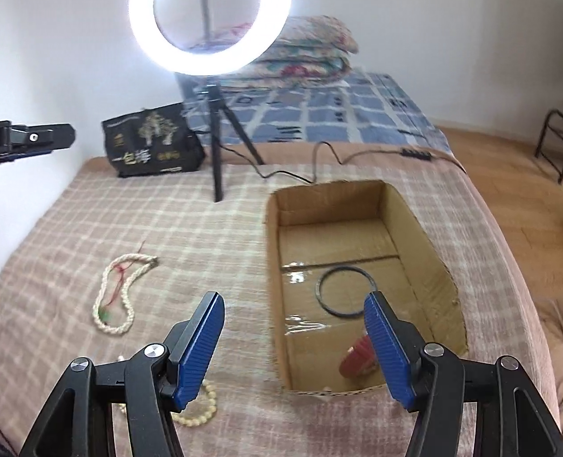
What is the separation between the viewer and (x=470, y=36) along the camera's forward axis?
101.2 centimetres

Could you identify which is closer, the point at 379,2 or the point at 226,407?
the point at 226,407

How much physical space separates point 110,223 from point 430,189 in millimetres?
595

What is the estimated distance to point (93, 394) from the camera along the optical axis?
54mm

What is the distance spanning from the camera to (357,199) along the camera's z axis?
0.375 metres

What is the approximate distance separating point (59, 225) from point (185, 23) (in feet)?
3.680

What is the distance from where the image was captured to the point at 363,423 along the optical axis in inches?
7.69

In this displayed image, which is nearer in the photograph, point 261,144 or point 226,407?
point 226,407

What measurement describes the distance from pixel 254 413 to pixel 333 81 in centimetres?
116.7

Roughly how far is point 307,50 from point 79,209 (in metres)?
0.981

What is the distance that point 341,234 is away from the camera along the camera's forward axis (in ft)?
1.216

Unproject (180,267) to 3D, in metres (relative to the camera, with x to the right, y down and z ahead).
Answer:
(-0.140, 0.054, 0.359)

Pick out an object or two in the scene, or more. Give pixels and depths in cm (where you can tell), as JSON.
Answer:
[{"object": "small cream bead bracelet", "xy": [201, 410]}, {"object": "black tripod", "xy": [214, 142], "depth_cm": 44.8}, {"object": "wooden floor", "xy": [545, 206]}, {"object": "open cardboard box", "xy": [425, 242], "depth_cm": 27.6}, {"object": "red bracelet", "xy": [358, 359]}, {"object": "black ring", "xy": [345, 292]}]

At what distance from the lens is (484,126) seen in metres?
1.374

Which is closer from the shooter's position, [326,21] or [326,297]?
[326,297]

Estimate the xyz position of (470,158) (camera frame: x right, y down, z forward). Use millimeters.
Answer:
(988, -367, 1162)

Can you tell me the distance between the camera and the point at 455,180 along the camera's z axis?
442 mm

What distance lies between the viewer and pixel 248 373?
0.811 ft
